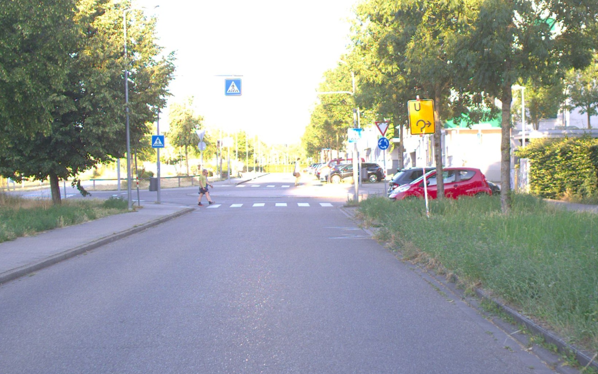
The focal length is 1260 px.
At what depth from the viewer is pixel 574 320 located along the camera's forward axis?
35.4ft

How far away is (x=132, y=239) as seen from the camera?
28.7 metres

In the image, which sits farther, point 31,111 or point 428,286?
point 31,111

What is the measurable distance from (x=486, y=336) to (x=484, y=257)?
3.14m

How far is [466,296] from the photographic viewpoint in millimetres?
14906

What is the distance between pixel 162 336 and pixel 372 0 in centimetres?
2800

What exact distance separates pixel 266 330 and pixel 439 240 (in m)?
7.49

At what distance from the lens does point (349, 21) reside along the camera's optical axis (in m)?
38.1

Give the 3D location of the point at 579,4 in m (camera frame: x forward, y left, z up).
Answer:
(24.03, -5.37, 3.46)

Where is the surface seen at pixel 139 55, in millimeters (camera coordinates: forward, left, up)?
(45498, 5764, 4741)

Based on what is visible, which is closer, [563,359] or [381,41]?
[563,359]

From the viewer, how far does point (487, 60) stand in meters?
24.4

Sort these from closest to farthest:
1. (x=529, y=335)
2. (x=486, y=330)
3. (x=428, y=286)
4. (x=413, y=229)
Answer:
(x=529, y=335) < (x=486, y=330) < (x=428, y=286) < (x=413, y=229)

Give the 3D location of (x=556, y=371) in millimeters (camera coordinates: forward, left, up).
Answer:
(9458, -1938, -1383)

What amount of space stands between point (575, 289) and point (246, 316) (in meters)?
3.64

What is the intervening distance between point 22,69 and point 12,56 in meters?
0.35

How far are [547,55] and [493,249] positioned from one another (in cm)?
1035

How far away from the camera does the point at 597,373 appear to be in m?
8.82

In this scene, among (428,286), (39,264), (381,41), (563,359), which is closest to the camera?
(563,359)

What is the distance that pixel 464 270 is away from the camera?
51.2 ft

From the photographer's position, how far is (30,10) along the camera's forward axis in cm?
2686

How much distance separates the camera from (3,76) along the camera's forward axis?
26.4m

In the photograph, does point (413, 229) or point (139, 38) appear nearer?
point (413, 229)
